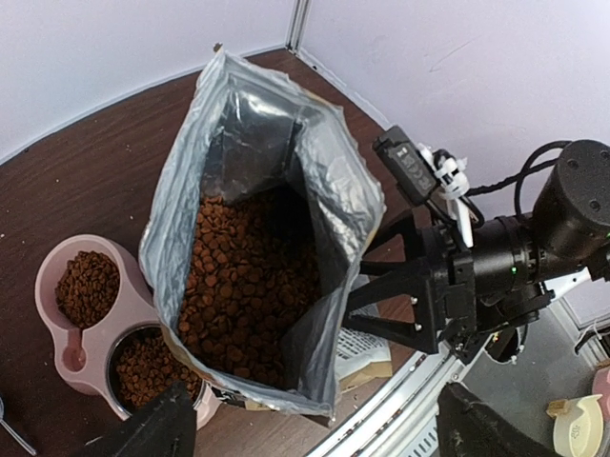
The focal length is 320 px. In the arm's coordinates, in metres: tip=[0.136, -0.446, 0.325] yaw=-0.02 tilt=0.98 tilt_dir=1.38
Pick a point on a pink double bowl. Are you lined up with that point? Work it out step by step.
Pink double bowl: pixel (71, 357)
Where the gripper would land if lowered vertically: (255, 405)
Gap right in the image ≈ -0.229 m
Gap up in the image ≈ 0.020 m
Image right, in the arm's axes = (cos(yaw), sin(yaw)) = (cos(-0.02), sin(-0.02)) = (1.000, -0.020)
Image up, in the arm's axes = (-sin(yaw), cos(yaw)) = (0.020, 1.000)
Move = gap right × image right + gap up × image up = -0.229 × (1.000, -0.020) + 0.020 × (0.020, 1.000) = (-0.229, 0.025) m
New position = tip + move = (0.136, -0.446) + (-0.229, 0.025) = (-0.093, -0.421) m
Distance to move = √((-0.229)² + 0.025²) = 0.230 m
Lined up (within 0.02 m)? 0.230 ≥ 0.02, so no
